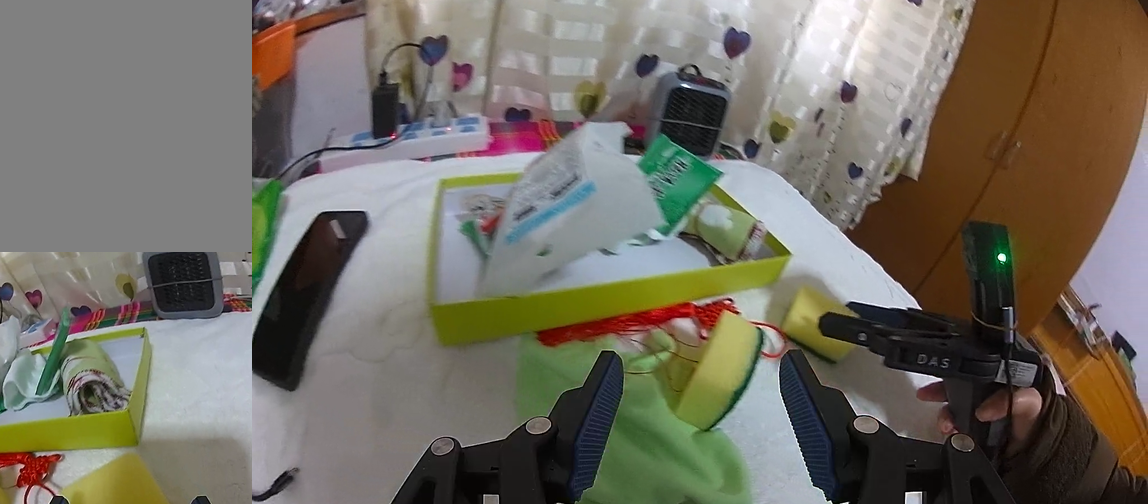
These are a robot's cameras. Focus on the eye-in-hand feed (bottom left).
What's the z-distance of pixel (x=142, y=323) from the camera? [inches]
16.2 inches

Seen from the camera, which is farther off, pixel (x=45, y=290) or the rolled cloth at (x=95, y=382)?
Pixel (x=45, y=290)

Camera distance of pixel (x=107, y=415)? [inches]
6.2 inches

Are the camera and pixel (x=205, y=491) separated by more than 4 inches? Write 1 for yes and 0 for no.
1

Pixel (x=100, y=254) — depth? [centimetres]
48.4 centimetres

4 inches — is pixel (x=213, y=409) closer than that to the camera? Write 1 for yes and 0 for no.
0

